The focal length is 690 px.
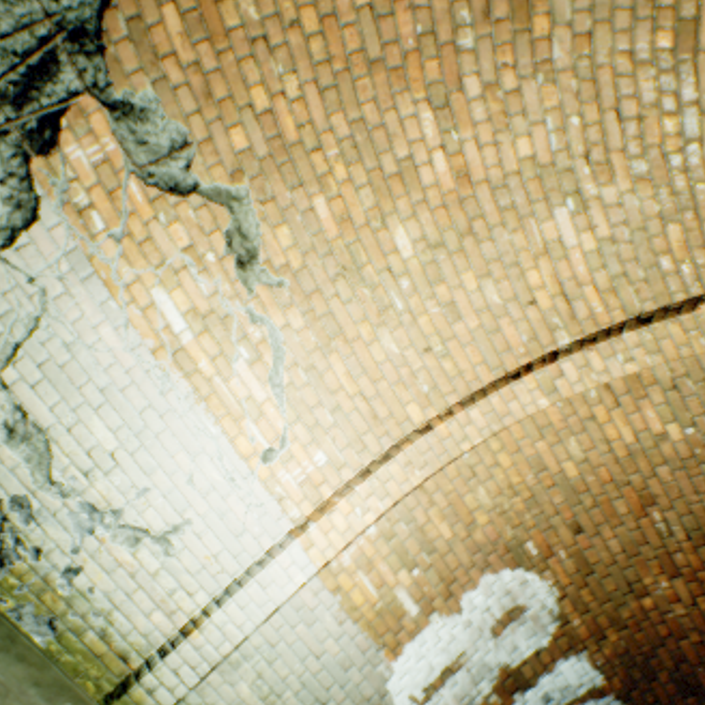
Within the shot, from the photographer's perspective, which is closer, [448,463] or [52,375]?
[52,375]

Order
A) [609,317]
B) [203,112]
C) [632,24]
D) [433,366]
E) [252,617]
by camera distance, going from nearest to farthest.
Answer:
[632,24] < [203,112] < [252,617] < [609,317] < [433,366]

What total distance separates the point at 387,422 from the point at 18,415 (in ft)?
7.76

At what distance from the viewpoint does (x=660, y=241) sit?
13.6 ft

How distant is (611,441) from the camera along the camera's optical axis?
4.87 meters

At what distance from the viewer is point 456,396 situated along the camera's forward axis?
16.0 ft

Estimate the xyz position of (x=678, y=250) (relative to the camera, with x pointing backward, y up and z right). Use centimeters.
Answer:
(-411, 55, 186)

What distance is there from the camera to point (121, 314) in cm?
393

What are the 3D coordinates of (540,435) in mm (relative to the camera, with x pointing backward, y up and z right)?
(-4947, -625, 1352)

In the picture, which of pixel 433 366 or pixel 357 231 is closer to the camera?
pixel 357 231

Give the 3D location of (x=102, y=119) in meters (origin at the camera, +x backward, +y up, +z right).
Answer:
(-3.61, 1.12, -1.25)

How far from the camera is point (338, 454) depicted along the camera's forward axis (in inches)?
186

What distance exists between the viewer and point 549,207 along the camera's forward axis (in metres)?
4.29

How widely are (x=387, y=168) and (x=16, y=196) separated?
6.70ft

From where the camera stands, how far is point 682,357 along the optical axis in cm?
419

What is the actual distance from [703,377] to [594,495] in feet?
3.86

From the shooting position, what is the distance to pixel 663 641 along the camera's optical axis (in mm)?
5398

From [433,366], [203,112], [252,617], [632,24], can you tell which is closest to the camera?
[632,24]

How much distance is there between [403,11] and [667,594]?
176 inches

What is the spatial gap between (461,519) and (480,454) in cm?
52

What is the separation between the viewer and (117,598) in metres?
4.03

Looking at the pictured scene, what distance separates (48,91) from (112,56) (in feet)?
1.17

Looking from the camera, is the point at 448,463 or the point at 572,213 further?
the point at 448,463
